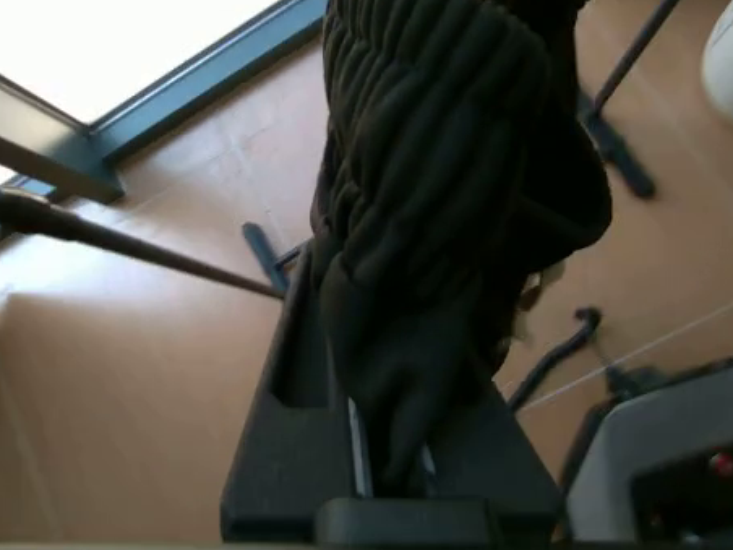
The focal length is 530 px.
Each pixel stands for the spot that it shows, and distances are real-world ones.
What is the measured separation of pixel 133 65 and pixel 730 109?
124.6cm

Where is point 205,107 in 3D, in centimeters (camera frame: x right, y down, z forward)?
(-38.8, -40.3, 124.3)

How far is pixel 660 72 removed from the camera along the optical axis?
1.134 meters

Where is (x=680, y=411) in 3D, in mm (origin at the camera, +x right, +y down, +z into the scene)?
(466, 203, 835)

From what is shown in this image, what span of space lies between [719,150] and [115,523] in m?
1.494

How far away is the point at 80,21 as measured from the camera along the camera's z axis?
0.995m

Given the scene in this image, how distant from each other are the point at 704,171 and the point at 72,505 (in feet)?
5.031

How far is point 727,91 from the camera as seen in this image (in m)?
1.038

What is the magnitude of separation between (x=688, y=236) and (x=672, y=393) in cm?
39.8

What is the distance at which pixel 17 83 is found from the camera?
3.274 ft

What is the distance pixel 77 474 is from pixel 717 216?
1473 millimetres

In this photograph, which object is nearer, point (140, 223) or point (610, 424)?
point (610, 424)

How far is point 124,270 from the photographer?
1232 mm

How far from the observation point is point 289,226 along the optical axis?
118.8cm

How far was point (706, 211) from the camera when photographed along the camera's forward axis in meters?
1.097

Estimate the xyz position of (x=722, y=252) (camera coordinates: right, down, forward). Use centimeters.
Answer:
(68.4, -4.5, 108.5)

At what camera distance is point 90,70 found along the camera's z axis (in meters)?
1.113

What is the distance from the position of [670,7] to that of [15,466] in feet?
5.118

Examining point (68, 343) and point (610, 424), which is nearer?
point (610, 424)

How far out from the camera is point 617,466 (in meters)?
0.821
